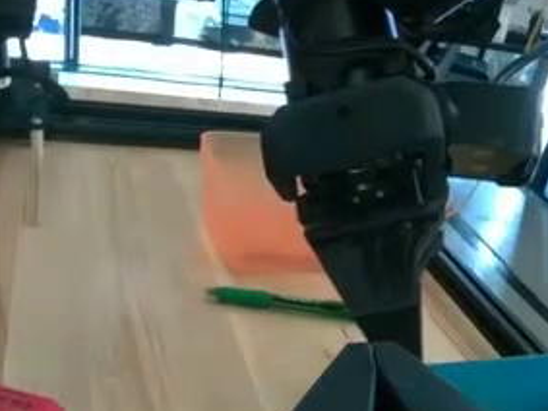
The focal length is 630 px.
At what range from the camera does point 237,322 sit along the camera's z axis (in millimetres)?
412

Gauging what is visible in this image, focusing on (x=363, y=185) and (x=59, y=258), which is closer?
(x=363, y=185)

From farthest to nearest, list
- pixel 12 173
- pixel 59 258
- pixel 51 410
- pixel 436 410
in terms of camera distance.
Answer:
pixel 12 173, pixel 59 258, pixel 51 410, pixel 436 410

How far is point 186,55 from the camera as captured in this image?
144.76 inches

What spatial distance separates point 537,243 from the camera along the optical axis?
275.8 cm

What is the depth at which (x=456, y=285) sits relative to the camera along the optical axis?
0.491 metres

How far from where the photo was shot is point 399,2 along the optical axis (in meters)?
0.317

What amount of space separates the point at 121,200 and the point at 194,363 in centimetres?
21.1

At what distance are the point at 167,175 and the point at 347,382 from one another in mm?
531

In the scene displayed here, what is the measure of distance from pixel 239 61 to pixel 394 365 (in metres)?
3.678

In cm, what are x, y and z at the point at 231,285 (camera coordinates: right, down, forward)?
(-3.0, 5.8, 44.9)

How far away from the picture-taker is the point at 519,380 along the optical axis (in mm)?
319

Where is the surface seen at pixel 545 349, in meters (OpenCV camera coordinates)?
(0.191, 0.101, 0.420)

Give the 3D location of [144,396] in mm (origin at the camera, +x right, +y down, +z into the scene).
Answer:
(-70, 104, 337)

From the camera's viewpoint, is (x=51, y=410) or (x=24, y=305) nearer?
(x=51, y=410)

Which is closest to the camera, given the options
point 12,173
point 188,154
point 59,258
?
point 59,258

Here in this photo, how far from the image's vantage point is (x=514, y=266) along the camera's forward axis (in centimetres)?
252.5

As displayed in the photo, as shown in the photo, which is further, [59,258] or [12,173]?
[12,173]

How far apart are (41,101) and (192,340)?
0.347 meters

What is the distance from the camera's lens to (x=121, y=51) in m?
3.675

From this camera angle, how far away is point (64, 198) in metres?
0.524

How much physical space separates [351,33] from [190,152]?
1.228ft

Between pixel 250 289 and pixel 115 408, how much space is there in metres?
0.137
